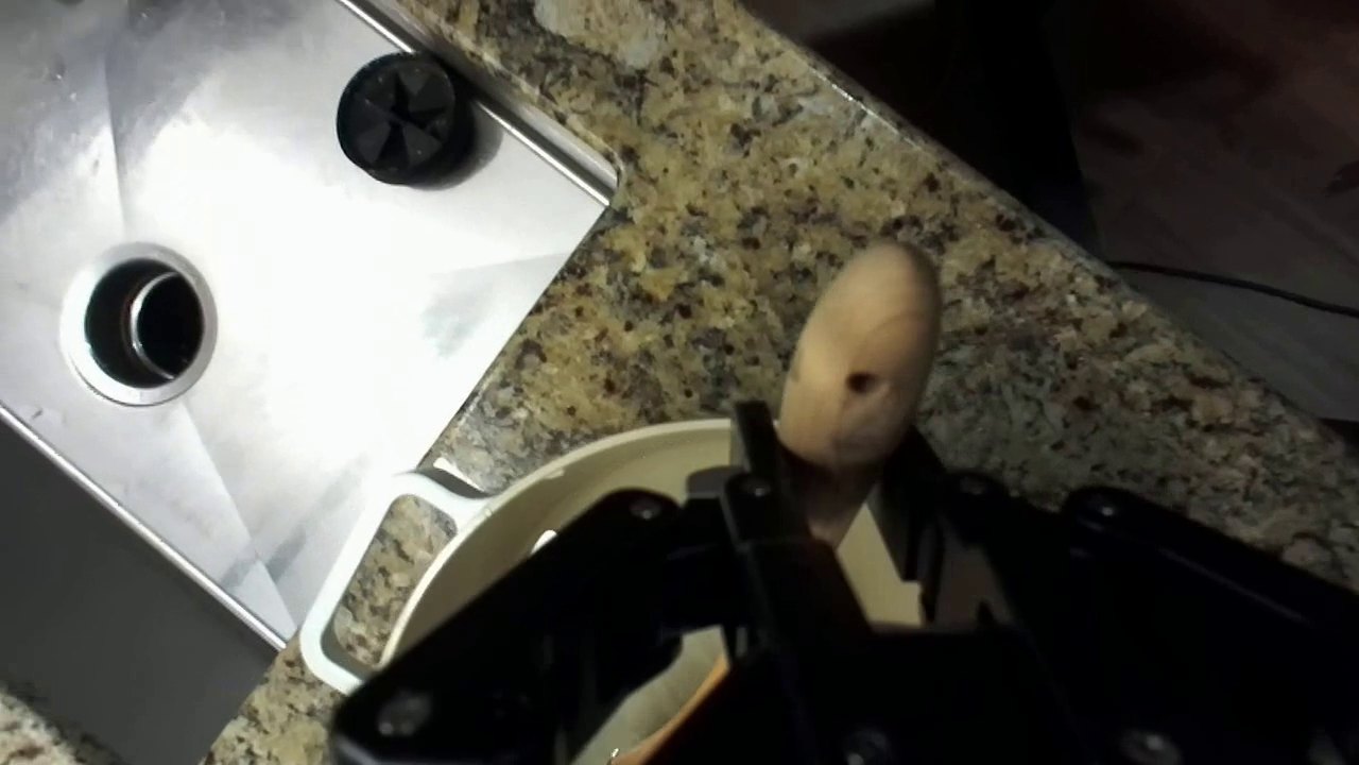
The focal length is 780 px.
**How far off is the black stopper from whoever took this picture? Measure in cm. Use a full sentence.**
Measured from the camera, the black stopper is 49.4cm away.

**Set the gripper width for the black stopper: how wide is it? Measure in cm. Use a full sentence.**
The width across the black stopper works out to 8.7cm.

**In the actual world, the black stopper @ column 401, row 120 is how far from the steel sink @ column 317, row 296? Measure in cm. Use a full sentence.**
Measured point to point, the black stopper and the steel sink are 13.6cm apart.

